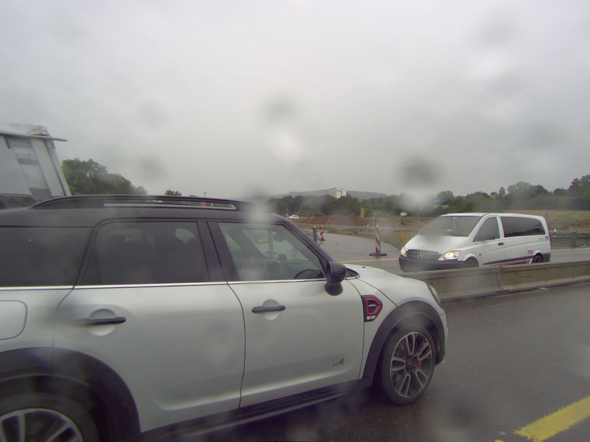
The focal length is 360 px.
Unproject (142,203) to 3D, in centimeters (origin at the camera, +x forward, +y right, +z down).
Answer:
(225, -96, -11)

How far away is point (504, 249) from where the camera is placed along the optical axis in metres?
10.3

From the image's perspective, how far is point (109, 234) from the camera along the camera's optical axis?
203cm

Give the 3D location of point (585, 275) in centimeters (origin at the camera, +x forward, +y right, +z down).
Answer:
(1069, 830, 151)

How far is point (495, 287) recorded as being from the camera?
8.09 m

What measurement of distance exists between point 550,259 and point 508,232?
1283 millimetres

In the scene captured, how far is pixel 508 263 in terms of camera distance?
334 inches

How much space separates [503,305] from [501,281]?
75cm

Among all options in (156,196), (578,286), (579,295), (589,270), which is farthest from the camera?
(589,270)

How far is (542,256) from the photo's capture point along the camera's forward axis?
11484 millimetres

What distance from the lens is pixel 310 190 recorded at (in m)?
35.6

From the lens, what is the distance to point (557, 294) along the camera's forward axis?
830 centimetres

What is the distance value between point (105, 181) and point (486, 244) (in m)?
9.49

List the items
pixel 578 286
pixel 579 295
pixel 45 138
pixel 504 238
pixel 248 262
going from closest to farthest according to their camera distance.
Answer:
1. pixel 248 262
2. pixel 45 138
3. pixel 579 295
4. pixel 578 286
5. pixel 504 238

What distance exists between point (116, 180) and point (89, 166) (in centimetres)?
60

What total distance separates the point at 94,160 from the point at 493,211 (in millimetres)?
10111

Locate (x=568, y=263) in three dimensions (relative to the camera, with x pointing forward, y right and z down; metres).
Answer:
(10.21, 7.46, 1.12)

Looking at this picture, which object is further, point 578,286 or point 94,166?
point 578,286

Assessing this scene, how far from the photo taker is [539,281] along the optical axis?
913 centimetres

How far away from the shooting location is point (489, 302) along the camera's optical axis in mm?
7656

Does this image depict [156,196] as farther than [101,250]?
Yes

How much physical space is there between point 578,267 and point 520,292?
11.3 ft
